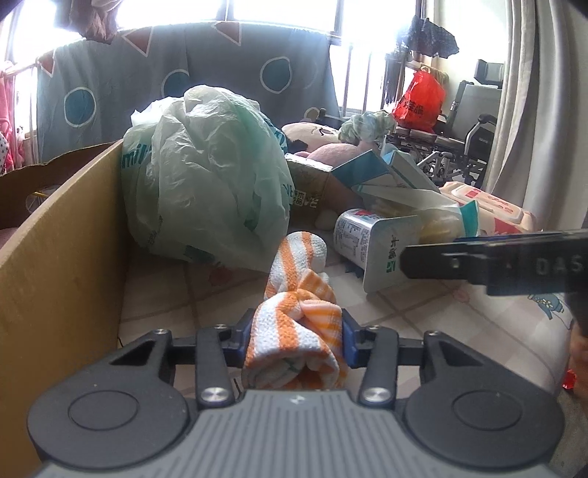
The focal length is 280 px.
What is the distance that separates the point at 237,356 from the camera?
93 millimetres

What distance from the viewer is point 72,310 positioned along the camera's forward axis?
107 mm

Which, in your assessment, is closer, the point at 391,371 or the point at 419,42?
the point at 391,371

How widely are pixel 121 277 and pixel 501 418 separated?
27.1 cm

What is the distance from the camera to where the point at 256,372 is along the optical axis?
0.326 ft

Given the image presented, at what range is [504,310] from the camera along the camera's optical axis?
0.656ft

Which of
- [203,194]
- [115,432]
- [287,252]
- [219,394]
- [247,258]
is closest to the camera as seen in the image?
[115,432]

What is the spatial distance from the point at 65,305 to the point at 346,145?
306 millimetres

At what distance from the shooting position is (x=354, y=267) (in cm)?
24.8

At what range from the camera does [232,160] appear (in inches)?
7.73

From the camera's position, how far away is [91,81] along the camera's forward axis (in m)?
0.91

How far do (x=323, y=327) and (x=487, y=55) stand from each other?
2.09m

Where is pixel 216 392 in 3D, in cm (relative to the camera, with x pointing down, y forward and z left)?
(3.6, 6.1, 2.0)

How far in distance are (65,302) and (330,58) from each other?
1.78 metres

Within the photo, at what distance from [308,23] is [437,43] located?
854 millimetres

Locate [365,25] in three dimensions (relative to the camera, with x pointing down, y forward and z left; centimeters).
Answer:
(-164.4, 146.8, -50.7)

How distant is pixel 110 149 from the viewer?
209 mm

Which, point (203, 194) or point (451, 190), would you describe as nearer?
point (203, 194)

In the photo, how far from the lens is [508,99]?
713 mm

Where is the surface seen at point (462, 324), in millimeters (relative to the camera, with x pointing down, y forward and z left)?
(61, 189, -135)

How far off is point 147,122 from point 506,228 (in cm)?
45.2

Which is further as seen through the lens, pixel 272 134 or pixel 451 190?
pixel 451 190

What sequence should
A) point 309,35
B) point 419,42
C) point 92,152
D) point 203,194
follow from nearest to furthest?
point 203,194, point 92,152, point 419,42, point 309,35
